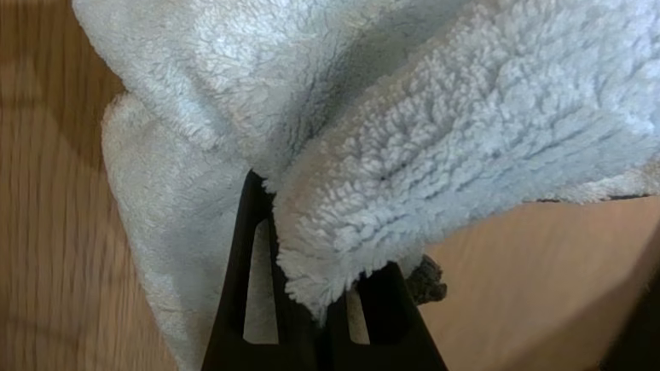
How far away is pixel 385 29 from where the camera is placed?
4.08 inches

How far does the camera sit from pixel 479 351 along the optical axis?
1.832ft

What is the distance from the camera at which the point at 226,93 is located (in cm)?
10.6

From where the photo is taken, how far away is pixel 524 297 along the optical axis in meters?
0.534

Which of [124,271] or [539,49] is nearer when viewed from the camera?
[539,49]

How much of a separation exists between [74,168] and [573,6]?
31.4 centimetres

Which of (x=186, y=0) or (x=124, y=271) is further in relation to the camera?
(x=124, y=271)

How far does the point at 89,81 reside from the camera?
308mm

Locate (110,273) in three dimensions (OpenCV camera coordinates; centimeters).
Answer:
(-15.7, 6.3, 37.2)

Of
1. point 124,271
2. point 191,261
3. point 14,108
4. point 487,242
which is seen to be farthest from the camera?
point 487,242

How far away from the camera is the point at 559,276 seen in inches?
21.01

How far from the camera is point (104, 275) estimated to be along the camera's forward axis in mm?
372

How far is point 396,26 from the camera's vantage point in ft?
0.338

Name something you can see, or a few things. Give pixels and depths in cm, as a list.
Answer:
- cloth [433, 72]: 8.6 cm

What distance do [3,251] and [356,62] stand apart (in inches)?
12.82

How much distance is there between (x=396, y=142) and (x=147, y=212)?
7.2 centimetres

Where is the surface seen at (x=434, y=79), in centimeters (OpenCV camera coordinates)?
(1.5, -1.6, 8.5)

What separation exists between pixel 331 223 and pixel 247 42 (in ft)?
0.134
